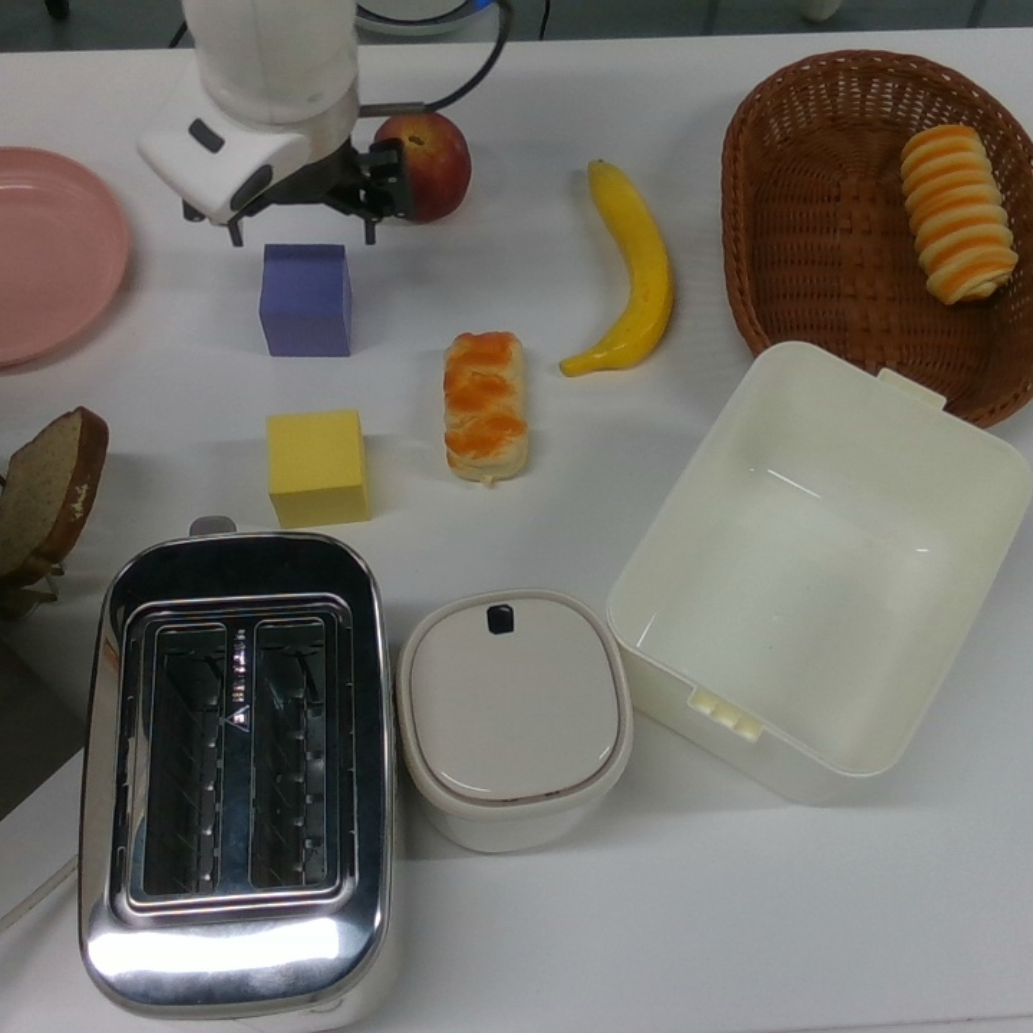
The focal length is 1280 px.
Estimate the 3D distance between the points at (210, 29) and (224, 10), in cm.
2.2
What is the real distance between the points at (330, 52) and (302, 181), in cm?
12.8
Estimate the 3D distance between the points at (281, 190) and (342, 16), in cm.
15.7
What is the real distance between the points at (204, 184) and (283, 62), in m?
0.094
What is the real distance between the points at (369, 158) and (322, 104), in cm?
13.1
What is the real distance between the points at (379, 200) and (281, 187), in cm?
10.6
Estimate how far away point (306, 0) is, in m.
0.599
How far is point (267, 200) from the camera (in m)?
0.819
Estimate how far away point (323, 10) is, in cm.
61.4
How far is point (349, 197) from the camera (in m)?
0.848
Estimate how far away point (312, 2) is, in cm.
60.3
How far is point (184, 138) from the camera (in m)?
0.699
